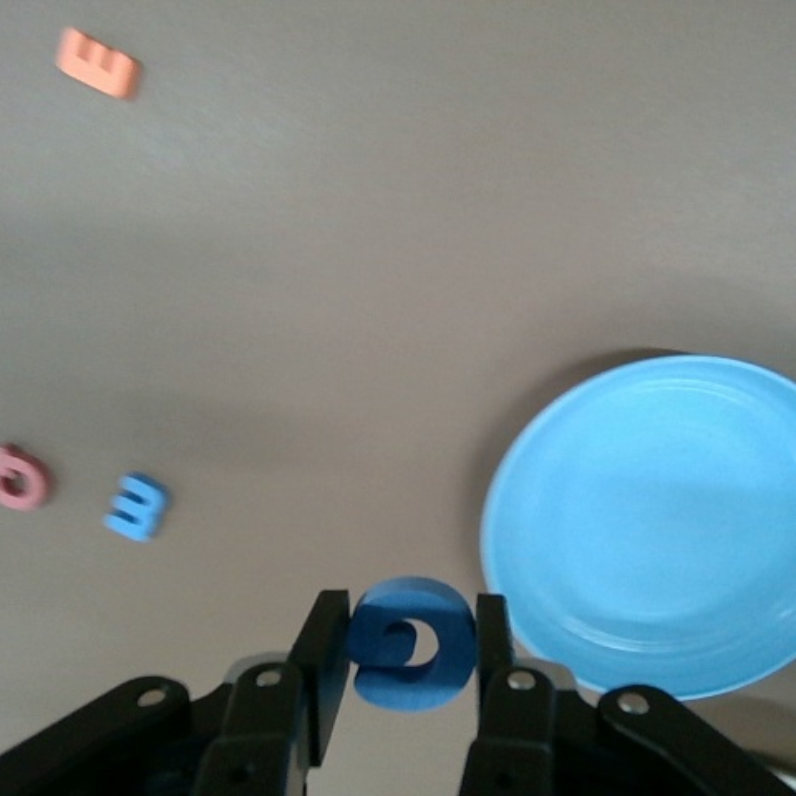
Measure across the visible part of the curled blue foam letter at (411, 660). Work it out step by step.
Physical size ~ 3.2 cm
Edge pixels: (411, 577), (411, 710)
Size in the image = 710 - 577 = 133 px
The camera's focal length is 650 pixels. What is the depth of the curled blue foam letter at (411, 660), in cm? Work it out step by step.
Depth = focal length * physical size / size in the image = 650 * 3.2 / 133 = 15.6 cm
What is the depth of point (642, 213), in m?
0.314
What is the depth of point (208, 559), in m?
0.379
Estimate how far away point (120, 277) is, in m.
0.337
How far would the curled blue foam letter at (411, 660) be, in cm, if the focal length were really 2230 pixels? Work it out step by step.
Depth = focal length * physical size / size in the image = 2230 * 3.2 / 133 = 53.7 cm
